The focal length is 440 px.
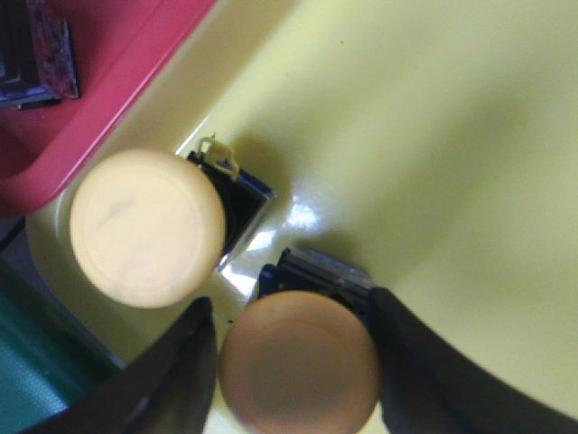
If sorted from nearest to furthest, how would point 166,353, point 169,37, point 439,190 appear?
1. point 166,353
2. point 169,37
3. point 439,190

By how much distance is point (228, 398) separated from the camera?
10.3 cm

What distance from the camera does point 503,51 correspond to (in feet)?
0.543

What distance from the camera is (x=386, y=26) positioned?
0.561ft

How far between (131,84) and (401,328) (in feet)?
0.387

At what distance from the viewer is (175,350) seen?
0.087m

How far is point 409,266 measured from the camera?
174 mm

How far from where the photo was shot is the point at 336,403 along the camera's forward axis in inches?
3.85

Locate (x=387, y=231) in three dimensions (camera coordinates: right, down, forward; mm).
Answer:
(40, 10, 174)

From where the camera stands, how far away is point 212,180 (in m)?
0.143

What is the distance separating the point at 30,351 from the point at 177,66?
0.099m

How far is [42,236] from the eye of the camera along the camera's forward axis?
16.2 centimetres

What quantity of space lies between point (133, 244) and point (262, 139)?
0.278 ft

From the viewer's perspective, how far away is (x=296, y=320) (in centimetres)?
10.2

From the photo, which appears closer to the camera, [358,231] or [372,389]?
[372,389]

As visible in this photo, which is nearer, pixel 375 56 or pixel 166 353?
pixel 166 353

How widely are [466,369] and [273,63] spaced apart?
0.446 ft

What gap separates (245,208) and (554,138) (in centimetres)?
11.6

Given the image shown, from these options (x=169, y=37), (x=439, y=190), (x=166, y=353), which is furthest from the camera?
(x=439, y=190)

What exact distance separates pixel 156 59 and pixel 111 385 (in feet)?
0.361

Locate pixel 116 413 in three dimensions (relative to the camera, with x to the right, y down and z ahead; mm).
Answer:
(-26, 31, 67)

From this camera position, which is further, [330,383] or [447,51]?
[447,51]

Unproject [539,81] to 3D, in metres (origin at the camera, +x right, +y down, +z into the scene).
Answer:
(0.093, -0.046, 0.164)
